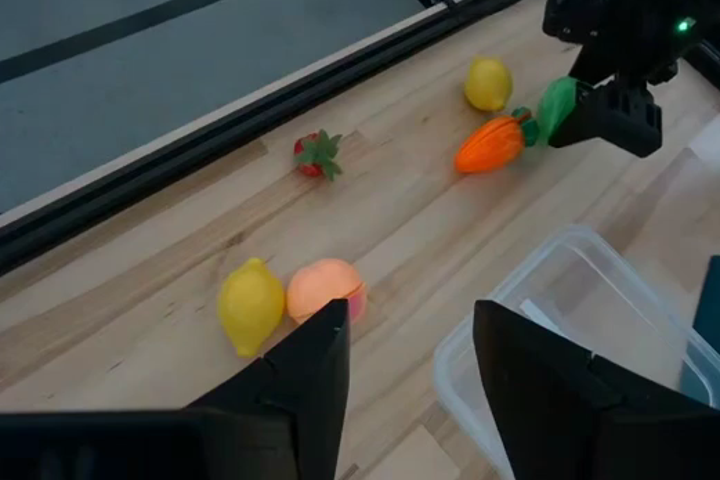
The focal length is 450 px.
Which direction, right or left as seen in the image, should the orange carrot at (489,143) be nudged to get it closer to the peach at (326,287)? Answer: left
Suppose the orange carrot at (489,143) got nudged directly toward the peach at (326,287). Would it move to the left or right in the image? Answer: left
